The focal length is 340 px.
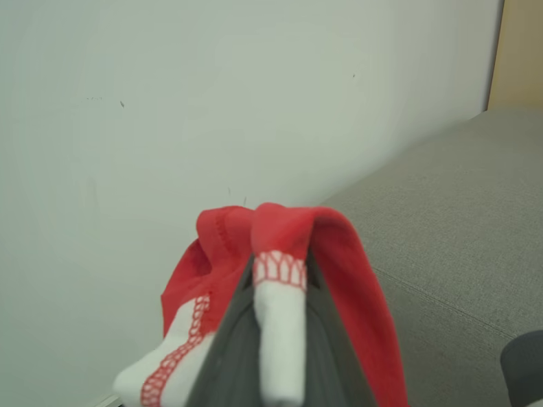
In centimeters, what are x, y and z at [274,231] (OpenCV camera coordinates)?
(0.1, 0.9, 10.0)

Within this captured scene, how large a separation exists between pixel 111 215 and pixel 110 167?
78 mm

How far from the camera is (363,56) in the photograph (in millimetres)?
856

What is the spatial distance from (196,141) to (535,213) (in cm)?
60.2

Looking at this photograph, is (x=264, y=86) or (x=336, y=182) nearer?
(x=264, y=86)

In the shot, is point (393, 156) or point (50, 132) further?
point (393, 156)

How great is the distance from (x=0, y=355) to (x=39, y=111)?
37.5cm

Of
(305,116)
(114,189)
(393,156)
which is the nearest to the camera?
(114,189)

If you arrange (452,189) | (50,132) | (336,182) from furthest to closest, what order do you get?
(336,182) → (452,189) → (50,132)

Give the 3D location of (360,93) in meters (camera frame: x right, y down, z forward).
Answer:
(0.235, -0.287, 0.889)

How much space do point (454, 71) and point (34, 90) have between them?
1271mm

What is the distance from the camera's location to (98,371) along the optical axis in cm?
59.7

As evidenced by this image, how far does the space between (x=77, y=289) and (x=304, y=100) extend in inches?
23.21

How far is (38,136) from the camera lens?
462 mm

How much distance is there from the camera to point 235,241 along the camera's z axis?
13.7 cm

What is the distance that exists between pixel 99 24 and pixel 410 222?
1.875 ft

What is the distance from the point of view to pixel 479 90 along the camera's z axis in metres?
1.389

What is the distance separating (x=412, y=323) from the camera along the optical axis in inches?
18.65

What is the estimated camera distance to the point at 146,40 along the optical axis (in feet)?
1.723

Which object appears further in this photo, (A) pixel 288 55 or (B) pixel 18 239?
(A) pixel 288 55

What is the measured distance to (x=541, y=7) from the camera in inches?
43.90

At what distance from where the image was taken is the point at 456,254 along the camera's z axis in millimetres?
495

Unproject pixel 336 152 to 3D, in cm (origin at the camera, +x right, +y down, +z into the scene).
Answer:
(17.1, -13.4, 88.5)
